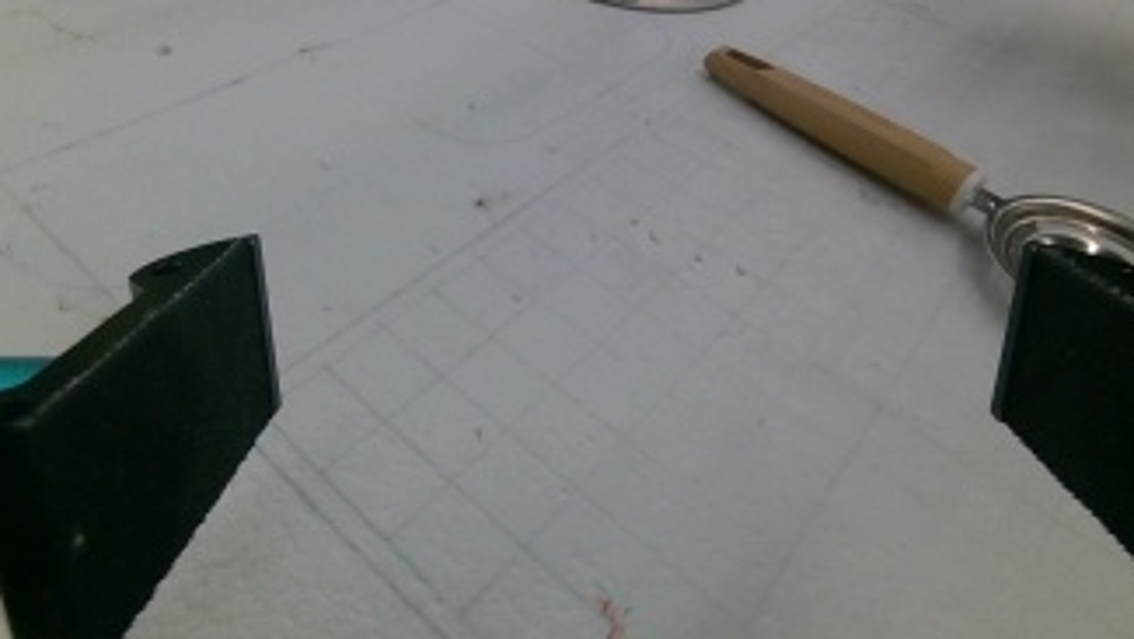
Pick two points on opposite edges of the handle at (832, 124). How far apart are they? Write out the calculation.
Real size ≈ 12.4 cm
Edges: (704, 61), (973, 195)
Apparent size = √((973 - 704)² + (195 - 61)²) = 301 px
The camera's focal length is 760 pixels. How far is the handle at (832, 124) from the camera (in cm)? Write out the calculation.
Distance from the camera = focal length · real size / apparent size = 760 · 12.4 / 301 = 31.3 cm
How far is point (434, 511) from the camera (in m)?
0.175
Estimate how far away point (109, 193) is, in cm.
24.0
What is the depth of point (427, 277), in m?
0.231
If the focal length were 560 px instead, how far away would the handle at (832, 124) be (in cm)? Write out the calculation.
Distance from the camera = focal length · real size / apparent size = 560 · 12.4 / 301 = 23.1 cm
